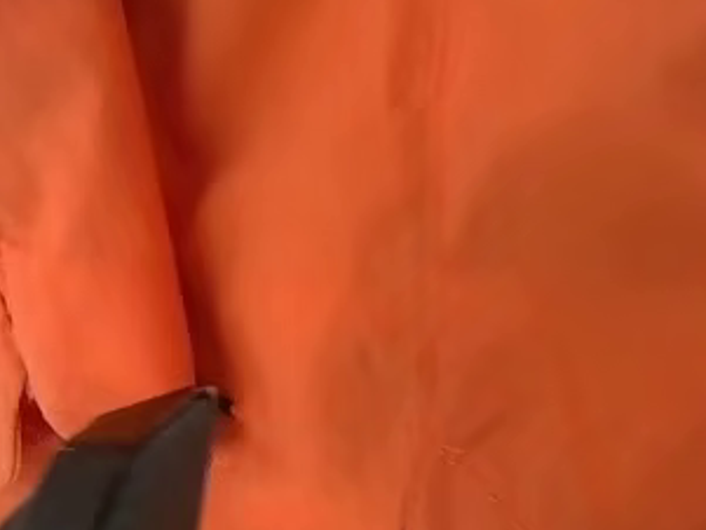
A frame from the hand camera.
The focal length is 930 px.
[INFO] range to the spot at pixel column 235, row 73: 11cm
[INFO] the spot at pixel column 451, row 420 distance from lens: 10cm
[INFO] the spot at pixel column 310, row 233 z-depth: 11cm
